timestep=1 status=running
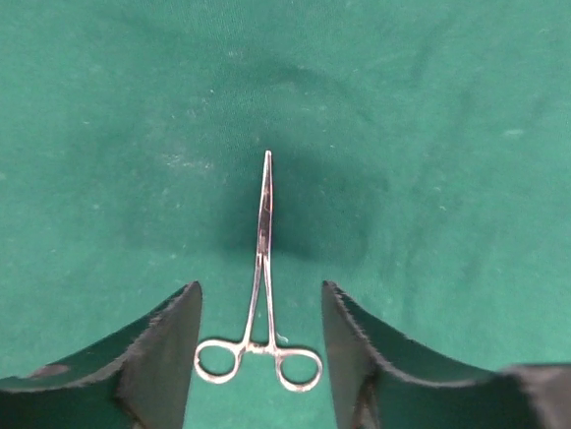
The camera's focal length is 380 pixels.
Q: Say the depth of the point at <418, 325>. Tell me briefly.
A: Around 178 millimetres.
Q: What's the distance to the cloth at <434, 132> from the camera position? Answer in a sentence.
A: It's about 140 millimetres away.
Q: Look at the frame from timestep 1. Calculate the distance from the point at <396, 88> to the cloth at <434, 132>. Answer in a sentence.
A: It comes to 22 millimetres.
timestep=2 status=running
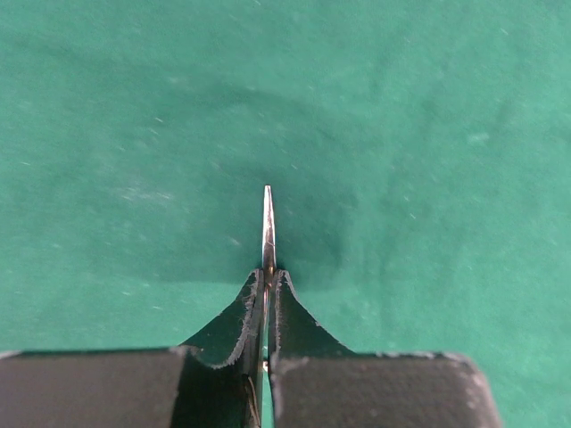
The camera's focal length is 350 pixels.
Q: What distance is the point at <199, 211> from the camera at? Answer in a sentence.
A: The camera is 133 millimetres from the point at <199, 211>.
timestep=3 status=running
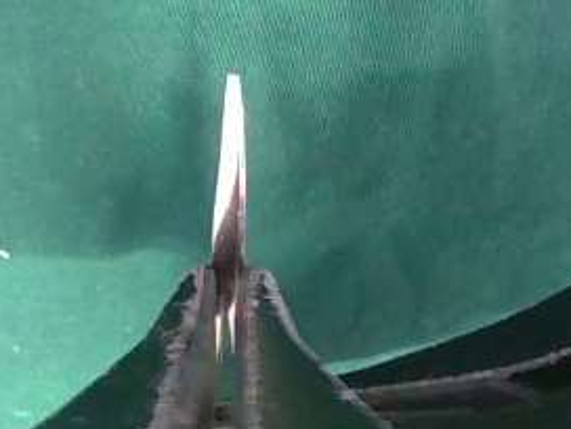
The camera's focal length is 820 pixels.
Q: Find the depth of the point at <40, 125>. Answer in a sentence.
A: The point at <40, 125> sits about 135 millimetres away.
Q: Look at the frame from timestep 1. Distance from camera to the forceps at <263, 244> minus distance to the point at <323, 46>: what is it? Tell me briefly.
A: Around 34 millimetres deeper.
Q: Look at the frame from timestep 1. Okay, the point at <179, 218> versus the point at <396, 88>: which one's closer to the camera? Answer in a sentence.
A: That would be the point at <396, 88>.
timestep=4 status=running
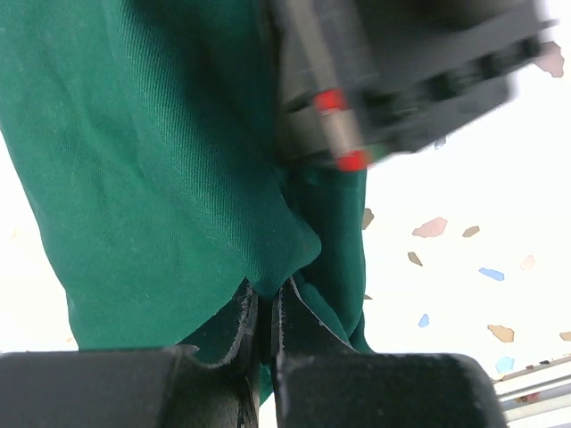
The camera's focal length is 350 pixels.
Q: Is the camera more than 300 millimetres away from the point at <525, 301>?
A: No
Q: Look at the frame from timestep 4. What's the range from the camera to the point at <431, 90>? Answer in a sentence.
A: Its depth is about 83 millimetres.
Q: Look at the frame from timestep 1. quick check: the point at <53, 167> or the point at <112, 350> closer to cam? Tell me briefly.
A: Going with the point at <112, 350>.
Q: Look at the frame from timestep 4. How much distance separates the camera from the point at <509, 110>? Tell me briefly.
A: Roughly 179 millimetres.
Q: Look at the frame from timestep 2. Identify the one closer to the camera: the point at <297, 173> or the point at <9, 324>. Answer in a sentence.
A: The point at <297, 173> is the nearer one.
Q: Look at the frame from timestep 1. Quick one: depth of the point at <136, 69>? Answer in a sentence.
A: It's 136 millimetres away.
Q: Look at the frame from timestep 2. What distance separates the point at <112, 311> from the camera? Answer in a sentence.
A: That's 158 millimetres.
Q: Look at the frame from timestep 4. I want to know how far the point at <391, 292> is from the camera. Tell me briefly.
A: 227 millimetres, roughly.
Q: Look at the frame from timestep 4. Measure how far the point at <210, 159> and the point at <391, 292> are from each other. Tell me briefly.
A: 159 millimetres
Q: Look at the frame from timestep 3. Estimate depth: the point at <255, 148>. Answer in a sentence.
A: It's roughly 150 millimetres from the lens.
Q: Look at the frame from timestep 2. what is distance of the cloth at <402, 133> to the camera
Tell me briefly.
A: 120 millimetres from the camera.
